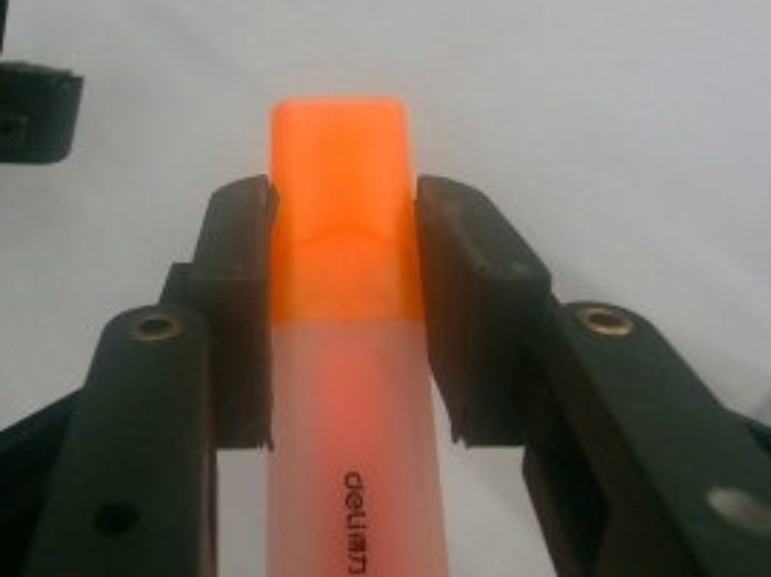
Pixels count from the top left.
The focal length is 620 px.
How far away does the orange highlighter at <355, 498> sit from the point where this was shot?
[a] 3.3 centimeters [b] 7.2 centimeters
[b]
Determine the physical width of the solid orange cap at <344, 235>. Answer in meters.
0.019 meters
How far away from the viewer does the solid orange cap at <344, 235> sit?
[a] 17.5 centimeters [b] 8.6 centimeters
[b]
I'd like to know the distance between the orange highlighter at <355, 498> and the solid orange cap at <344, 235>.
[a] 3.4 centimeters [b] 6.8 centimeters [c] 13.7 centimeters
[a]
